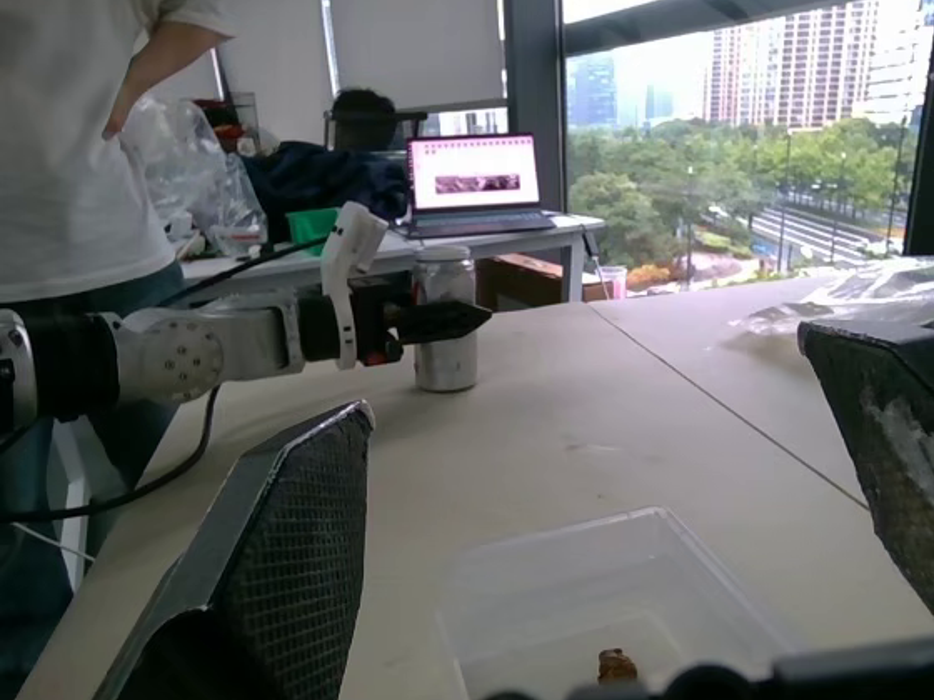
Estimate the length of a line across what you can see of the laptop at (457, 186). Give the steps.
True span ~ 32.0 cm
Edges: (412, 189), (538, 182)
Apparent span = sqrt((538 - 412)**2 + (189 - 182)**2) = 126 px
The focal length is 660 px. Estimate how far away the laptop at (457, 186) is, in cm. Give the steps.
Depth = focal length * true span / apparent span = 660 * 32.0 / 126 = 167.6 cm
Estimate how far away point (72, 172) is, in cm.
94.5
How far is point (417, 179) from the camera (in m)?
1.65
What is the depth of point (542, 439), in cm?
45.4
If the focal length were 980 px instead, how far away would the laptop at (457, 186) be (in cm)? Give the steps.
Depth = focal length * true span / apparent span = 980 * 32.0 / 126 = 248.9 cm
